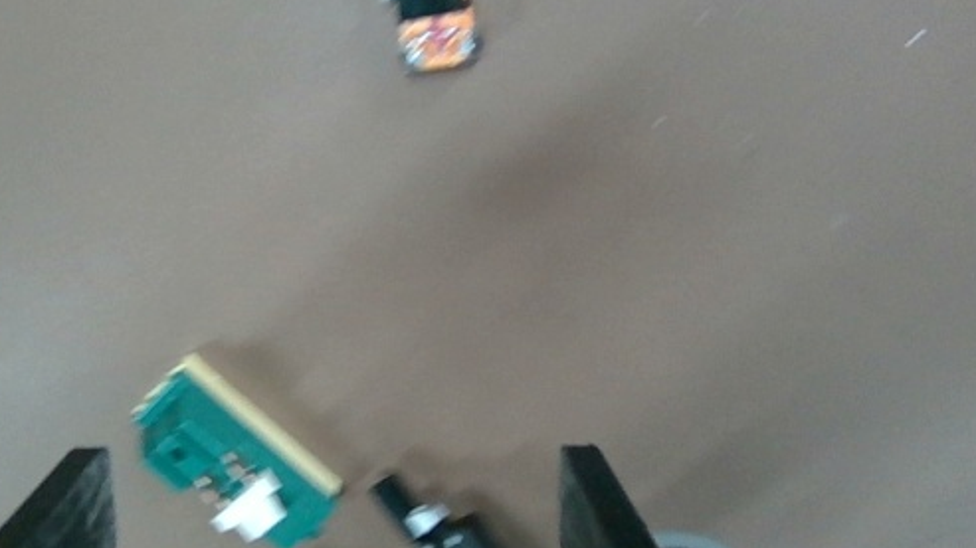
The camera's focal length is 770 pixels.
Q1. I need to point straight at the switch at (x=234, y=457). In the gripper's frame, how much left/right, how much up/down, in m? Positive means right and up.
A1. [-0.070, -0.113]

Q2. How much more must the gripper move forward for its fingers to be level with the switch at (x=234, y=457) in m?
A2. 0.241

